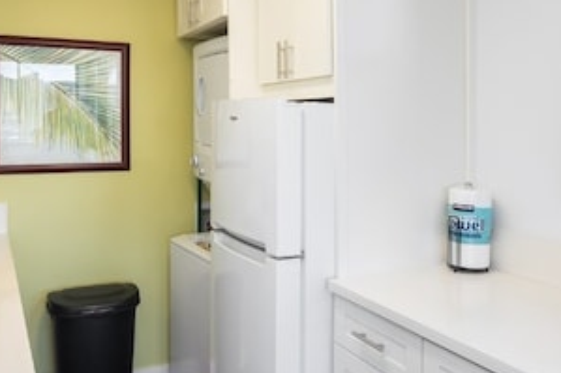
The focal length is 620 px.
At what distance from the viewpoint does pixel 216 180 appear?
2.65 meters

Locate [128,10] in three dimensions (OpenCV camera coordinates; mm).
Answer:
(-841, -978, 3355)

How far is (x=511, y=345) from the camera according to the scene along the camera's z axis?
1.64 meters

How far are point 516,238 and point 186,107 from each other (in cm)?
196

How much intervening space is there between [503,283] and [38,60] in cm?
247

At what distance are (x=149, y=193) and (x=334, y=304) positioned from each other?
1.59 metres

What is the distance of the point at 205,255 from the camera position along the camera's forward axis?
3.05 m

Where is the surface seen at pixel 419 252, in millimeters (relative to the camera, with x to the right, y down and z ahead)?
(531, 244, 2440)

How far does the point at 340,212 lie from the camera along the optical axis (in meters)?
2.26

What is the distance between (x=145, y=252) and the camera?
352 cm

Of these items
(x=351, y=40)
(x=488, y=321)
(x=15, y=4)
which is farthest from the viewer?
(x=15, y=4)

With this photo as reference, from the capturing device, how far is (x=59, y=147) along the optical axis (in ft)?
10.8

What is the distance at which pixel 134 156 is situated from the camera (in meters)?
3.45

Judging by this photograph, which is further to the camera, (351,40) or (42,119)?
(42,119)

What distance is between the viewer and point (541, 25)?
2204 millimetres

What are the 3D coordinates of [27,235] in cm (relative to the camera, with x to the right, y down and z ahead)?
(-131, 24, 325)

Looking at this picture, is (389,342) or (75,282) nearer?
(389,342)

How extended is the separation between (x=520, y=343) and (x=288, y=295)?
808 millimetres

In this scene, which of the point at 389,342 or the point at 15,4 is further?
the point at 15,4

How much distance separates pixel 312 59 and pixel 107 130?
59.2 inches

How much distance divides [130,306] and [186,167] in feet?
2.79

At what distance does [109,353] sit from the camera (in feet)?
10.3

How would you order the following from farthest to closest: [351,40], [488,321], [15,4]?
[15,4] → [351,40] → [488,321]
